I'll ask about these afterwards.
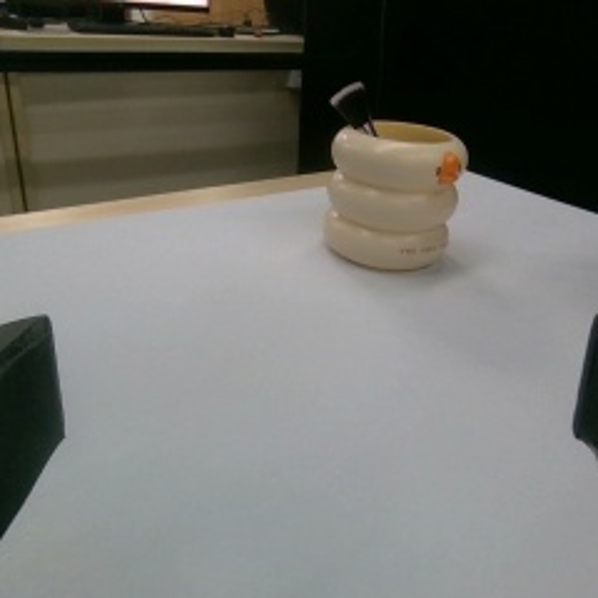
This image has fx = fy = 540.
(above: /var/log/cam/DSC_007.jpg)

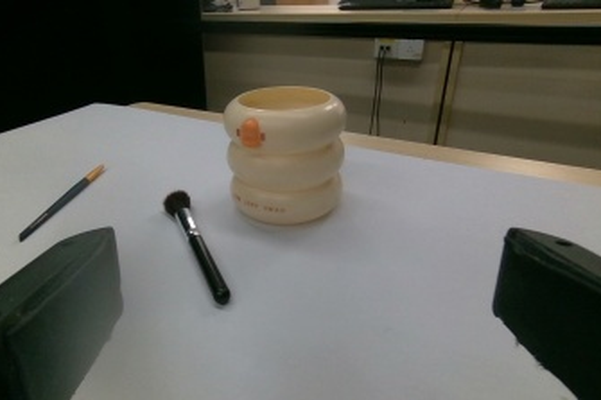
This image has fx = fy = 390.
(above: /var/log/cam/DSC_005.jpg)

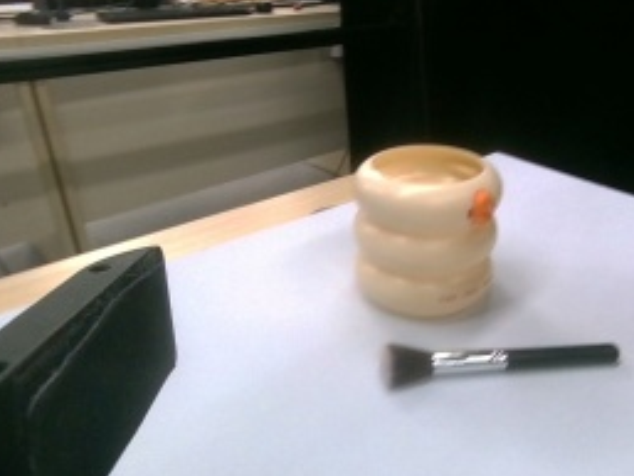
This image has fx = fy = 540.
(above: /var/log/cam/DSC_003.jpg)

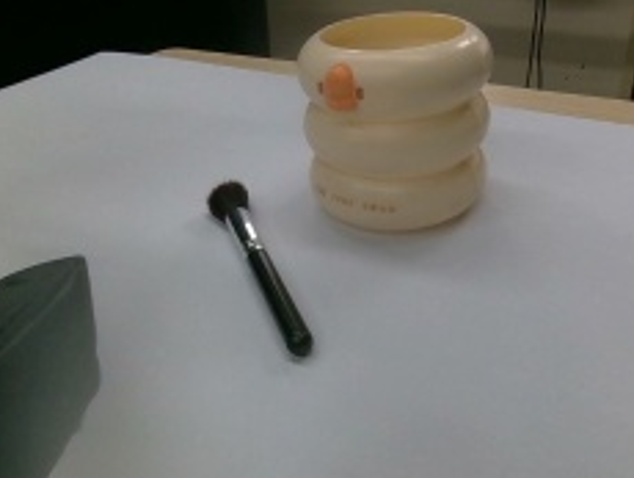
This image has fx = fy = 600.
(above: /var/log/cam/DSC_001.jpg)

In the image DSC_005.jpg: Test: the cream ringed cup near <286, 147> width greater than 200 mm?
No.

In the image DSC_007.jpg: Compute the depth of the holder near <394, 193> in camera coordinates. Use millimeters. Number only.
393

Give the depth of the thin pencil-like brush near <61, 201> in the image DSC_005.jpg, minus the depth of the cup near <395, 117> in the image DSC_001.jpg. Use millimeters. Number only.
98

